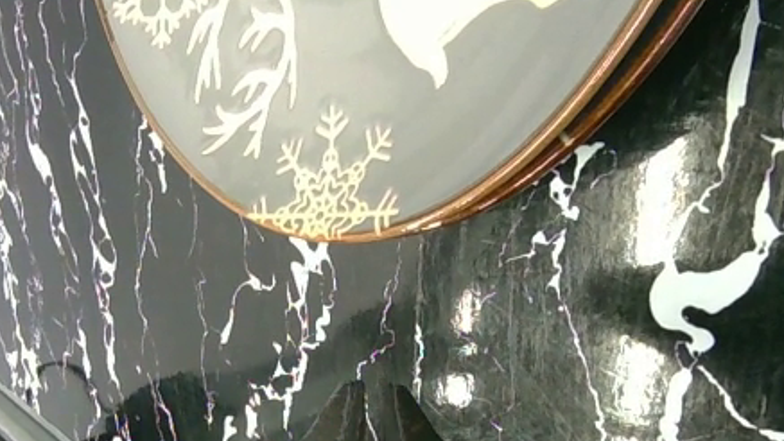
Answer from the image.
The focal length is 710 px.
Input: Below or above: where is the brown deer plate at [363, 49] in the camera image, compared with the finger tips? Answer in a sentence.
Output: The brown deer plate at [363, 49] appears above the finger tips in the camera image.
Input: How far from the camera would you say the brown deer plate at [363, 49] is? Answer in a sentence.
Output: In camera coordinates, the brown deer plate has a depth of 6.7 inches.
